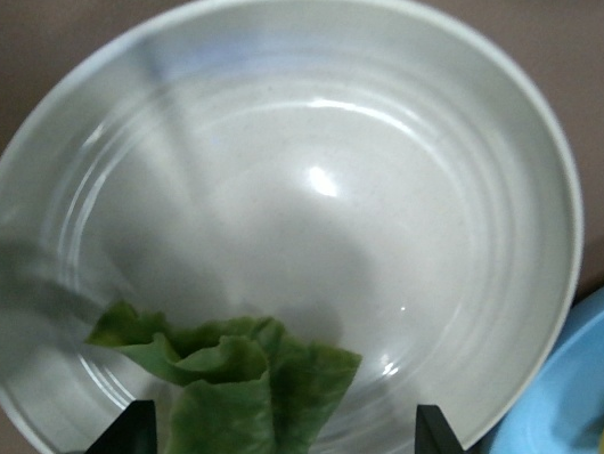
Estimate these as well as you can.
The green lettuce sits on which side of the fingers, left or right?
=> left
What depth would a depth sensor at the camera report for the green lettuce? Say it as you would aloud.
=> sixteen centimetres
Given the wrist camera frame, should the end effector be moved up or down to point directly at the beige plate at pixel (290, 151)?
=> up
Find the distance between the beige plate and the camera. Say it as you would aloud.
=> fourteen centimetres
